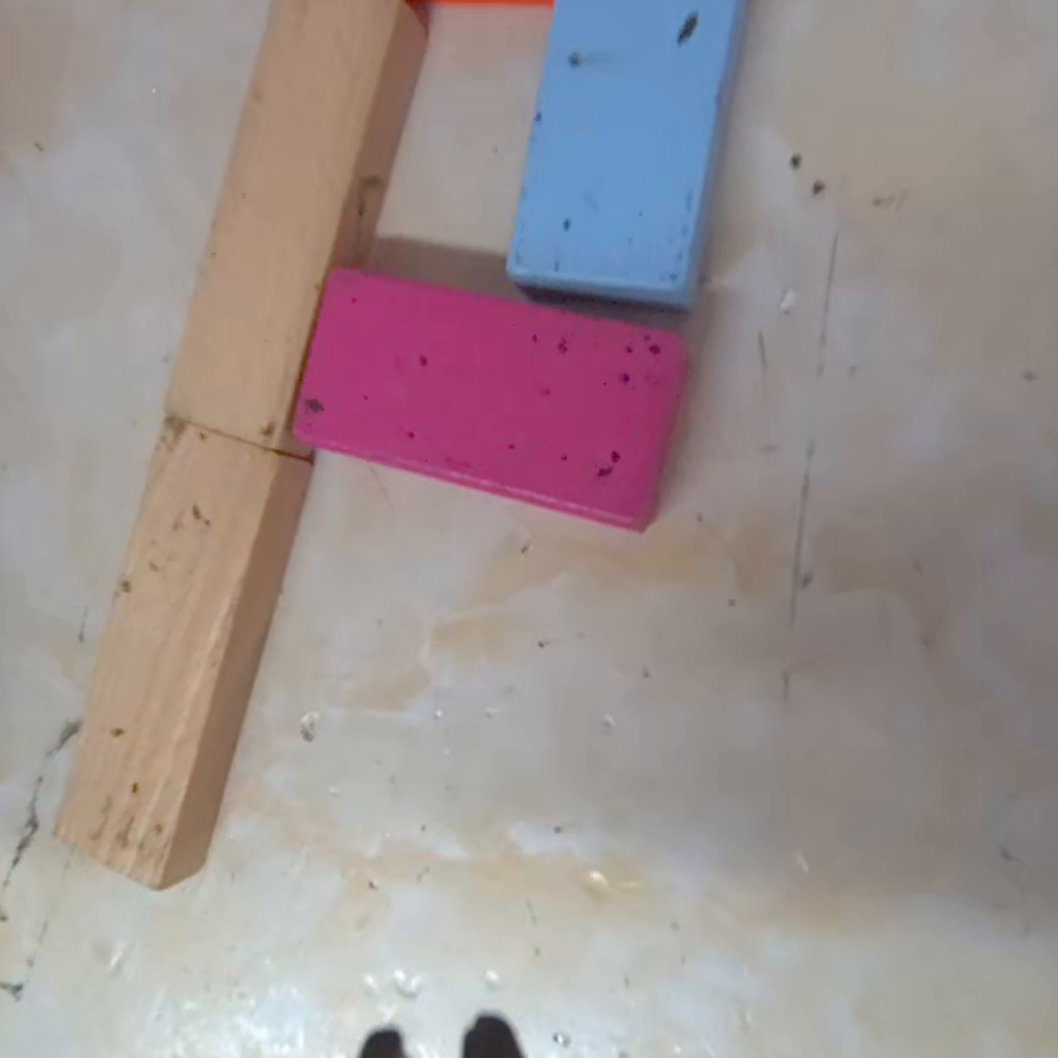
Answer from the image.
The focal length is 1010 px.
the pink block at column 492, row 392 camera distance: 16.0 centimeters
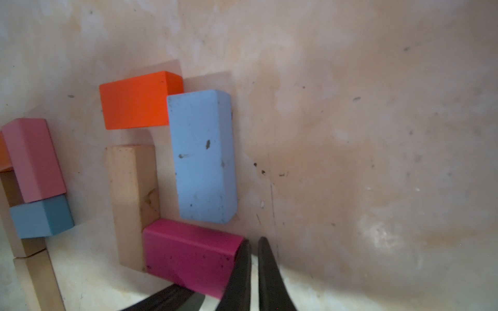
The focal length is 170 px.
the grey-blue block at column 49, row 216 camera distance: 13.9 centimeters
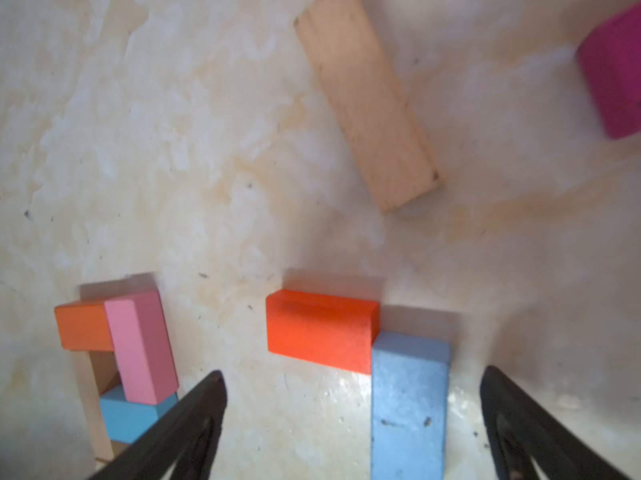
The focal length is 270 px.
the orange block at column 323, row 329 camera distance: 11.3 centimeters
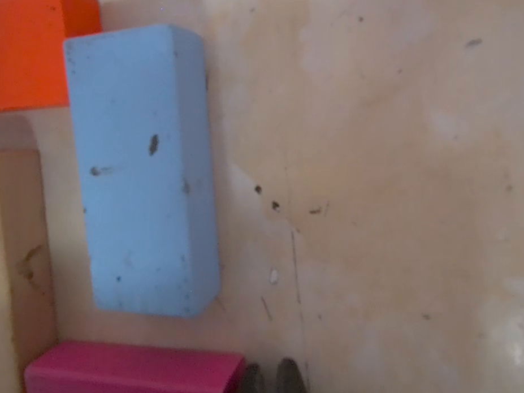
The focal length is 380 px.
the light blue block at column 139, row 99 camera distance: 8.2 centimeters
